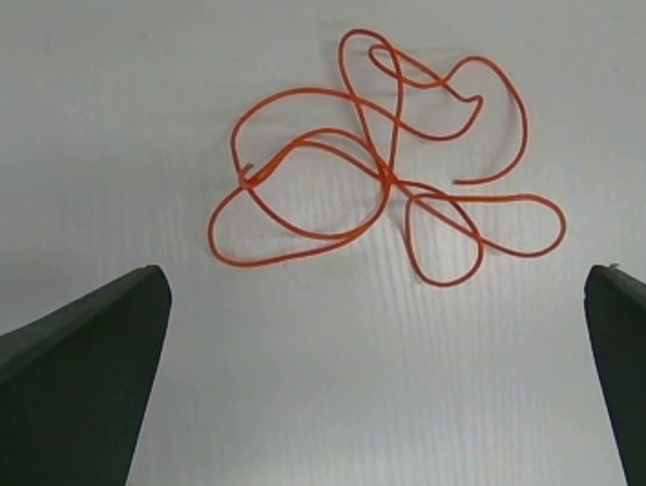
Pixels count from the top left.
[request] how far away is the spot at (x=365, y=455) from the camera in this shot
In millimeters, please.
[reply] 281 millimeters.
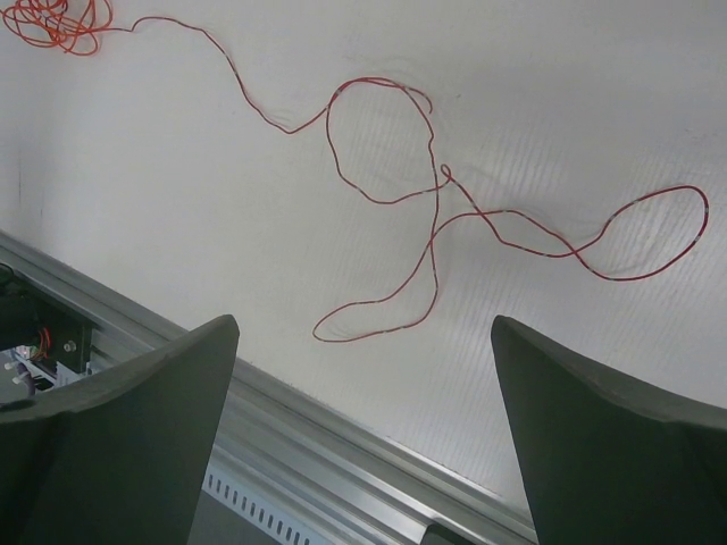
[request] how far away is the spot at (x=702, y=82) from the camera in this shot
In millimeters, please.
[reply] 248 millimeters.
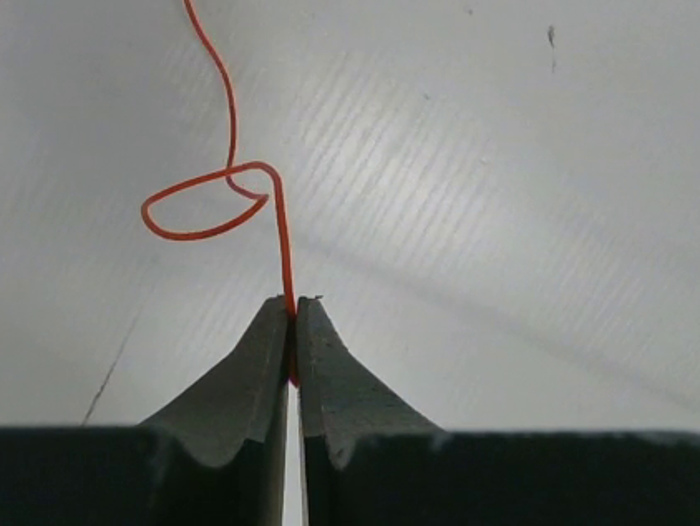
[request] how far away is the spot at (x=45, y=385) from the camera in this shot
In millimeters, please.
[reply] 249 millimeters.
